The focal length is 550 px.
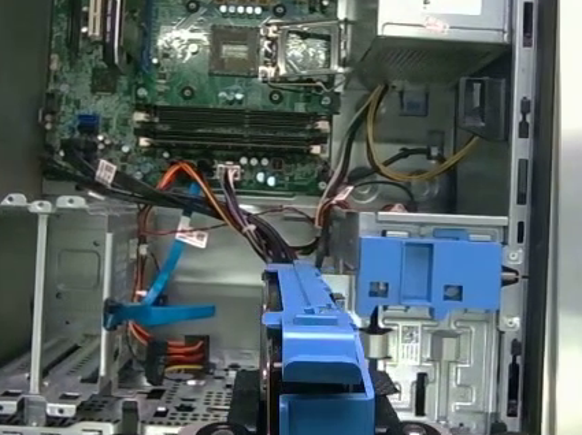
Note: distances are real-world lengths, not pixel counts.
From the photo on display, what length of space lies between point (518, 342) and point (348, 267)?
10.5 centimetres

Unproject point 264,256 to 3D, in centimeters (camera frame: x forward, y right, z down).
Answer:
(40.0, -1.9, 2.8)

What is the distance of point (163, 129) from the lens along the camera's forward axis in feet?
1.46

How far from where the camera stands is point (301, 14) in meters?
0.45

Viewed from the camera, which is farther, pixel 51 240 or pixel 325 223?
pixel 51 240

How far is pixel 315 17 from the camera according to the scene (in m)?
0.45

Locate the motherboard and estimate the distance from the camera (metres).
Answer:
[223,45], 0.452 metres

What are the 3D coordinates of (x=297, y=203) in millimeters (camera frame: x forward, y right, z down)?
(464, 6, -13)

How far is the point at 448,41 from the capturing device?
324 millimetres

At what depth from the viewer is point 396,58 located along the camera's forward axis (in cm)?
36.5

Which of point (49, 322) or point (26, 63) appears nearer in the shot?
point (26, 63)

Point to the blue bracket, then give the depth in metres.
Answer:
[319,352], 0.127 metres

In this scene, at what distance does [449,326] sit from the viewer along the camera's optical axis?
1.059 feet

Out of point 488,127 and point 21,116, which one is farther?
point 21,116

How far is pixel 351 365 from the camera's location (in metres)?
0.12

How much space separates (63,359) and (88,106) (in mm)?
205

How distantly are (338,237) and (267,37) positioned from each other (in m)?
0.20

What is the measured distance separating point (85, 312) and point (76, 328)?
1.6cm

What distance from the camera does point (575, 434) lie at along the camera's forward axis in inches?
19.78
